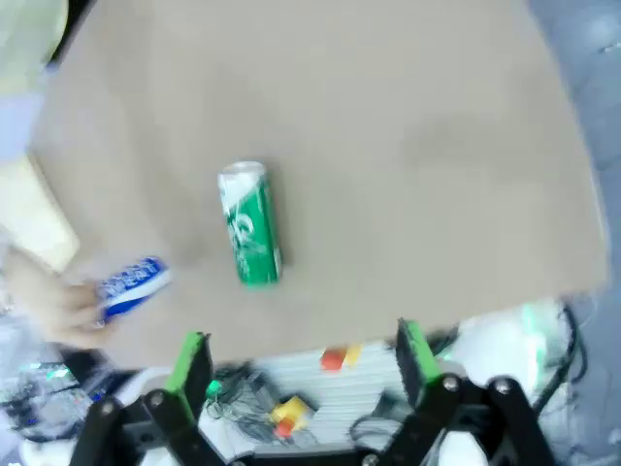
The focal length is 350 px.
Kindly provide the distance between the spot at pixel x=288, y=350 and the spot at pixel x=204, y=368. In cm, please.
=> 40.0 centimetres
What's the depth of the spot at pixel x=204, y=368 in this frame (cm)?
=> 12.4 centimetres
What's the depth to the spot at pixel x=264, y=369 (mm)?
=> 802 millimetres
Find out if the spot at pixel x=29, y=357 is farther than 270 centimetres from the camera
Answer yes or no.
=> No
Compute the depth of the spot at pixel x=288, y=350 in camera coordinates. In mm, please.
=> 506 millimetres
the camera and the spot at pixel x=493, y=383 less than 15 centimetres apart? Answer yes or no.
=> Yes
